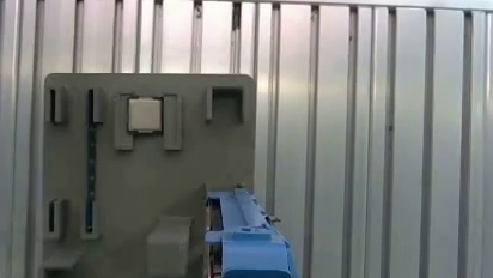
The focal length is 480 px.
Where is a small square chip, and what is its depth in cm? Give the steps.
Pixel: (144, 114)
Endpoints: (145, 97), (145, 133)
Span in the image = 133 - 97 = 36 px
Actual span: about 3.5 cm
Distance = focal length * actual span / span in the image = 480 * 3.5 / 36 = 46.7 cm
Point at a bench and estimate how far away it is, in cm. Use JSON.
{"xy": [433, 144], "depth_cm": 48.6}
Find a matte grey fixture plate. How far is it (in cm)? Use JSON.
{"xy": [111, 240], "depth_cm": 47.0}
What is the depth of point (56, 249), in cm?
46.6
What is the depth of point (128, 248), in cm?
47.0
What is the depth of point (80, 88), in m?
0.471
